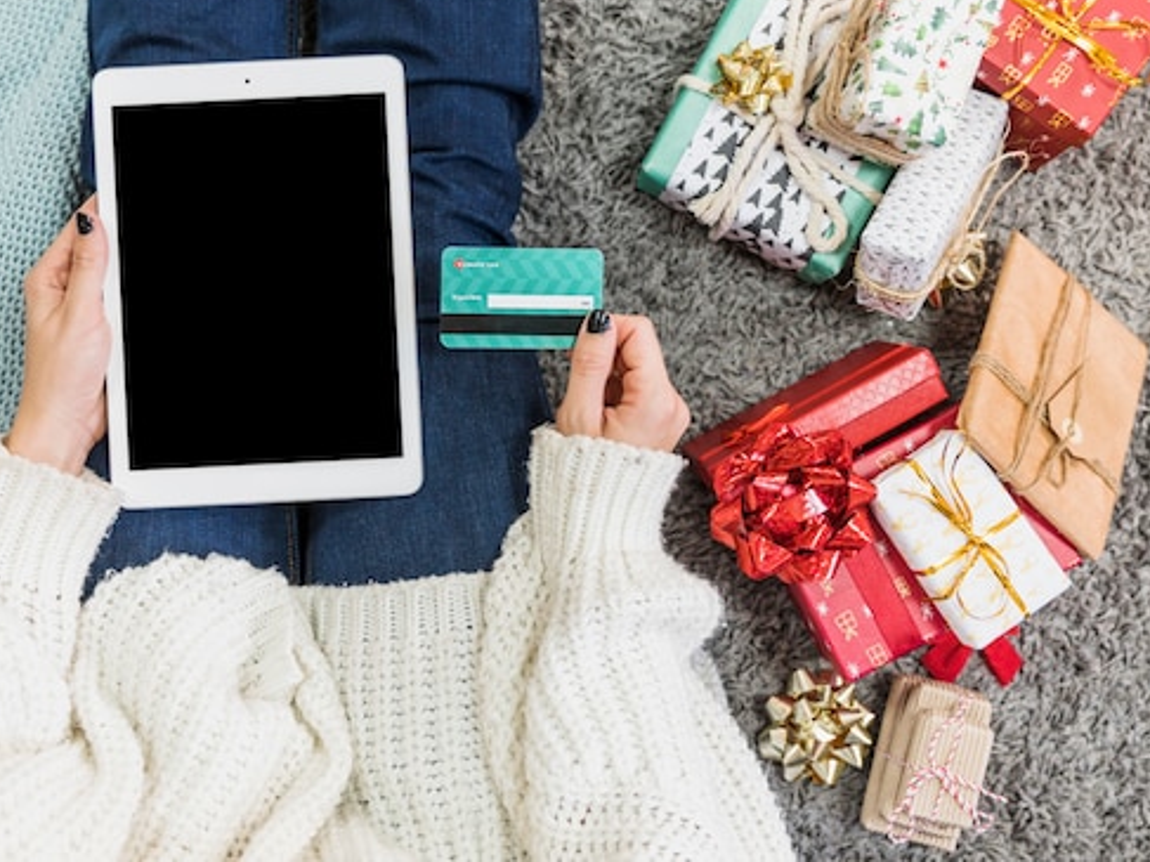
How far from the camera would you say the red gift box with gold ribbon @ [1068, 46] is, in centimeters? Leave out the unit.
103.7
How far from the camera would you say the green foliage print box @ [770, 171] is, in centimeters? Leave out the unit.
103.7
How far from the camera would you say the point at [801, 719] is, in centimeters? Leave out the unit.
106.1
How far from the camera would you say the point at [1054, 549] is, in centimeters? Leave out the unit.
102.7
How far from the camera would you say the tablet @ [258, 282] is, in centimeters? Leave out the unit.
93.3
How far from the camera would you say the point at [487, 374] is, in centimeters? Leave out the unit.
96.5
